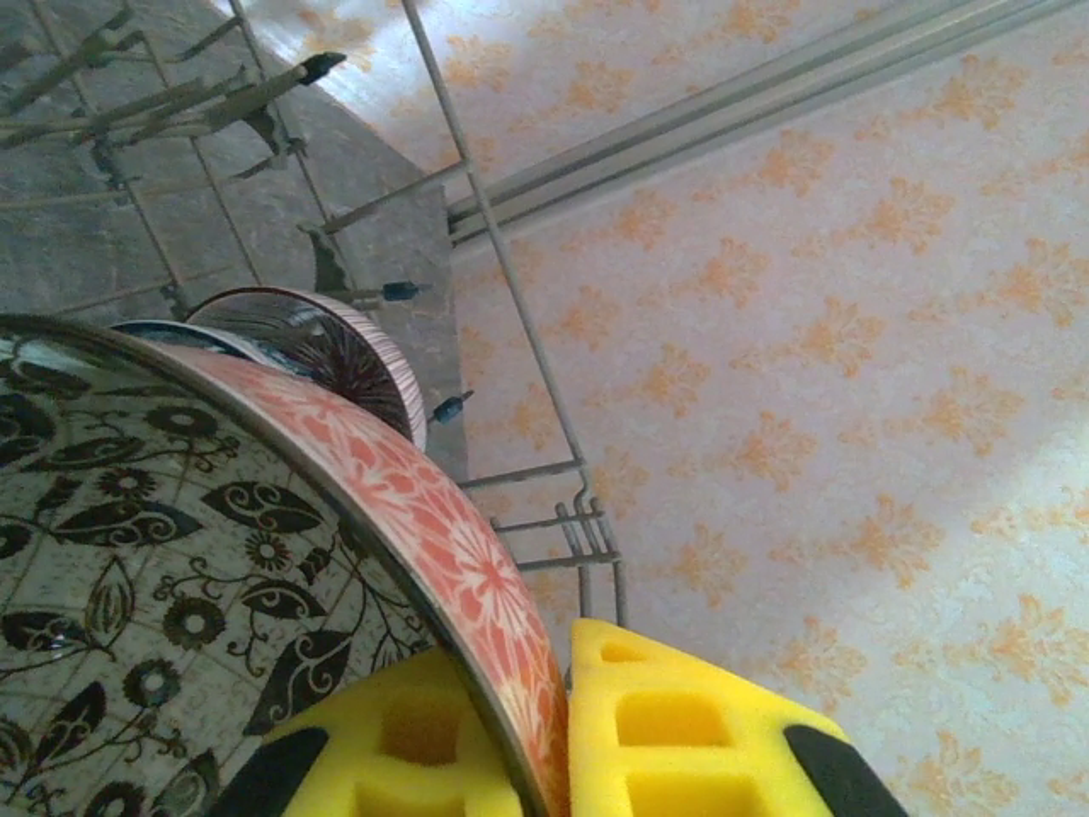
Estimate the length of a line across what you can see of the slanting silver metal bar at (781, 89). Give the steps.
Real span ≈ 4.2 cm
Edge pixels: (771, 62), (792, 116)
Apparent span = √((792 - 771)² + (116 - 62)²) = 58 px
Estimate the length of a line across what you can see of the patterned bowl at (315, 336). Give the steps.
Real span ≈ 8.2 cm
Edge pixels: (227, 292), (420, 396)
Apparent span = √((420 - 227)² + (396 - 292)²) = 219 px
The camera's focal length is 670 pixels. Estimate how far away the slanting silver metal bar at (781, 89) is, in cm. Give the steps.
Depth = focal length · real span / apparent span = 670 · 4.2 / 58 = 48.5 cm
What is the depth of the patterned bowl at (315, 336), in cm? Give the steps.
Depth = focal length · real span / apparent span = 670 · 8.2 / 219 = 25.1 cm
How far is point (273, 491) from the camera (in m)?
0.113
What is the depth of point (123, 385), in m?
0.093
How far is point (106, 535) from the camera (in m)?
0.117
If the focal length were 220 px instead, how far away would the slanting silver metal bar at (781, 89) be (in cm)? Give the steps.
Depth = focal length · real span / apparent span = 220 · 4.2 / 58 = 15.9 cm
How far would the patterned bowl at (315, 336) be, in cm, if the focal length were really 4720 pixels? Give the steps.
Depth = focal length · real span / apparent span = 4720 · 8.2 / 219 = 176.7 cm
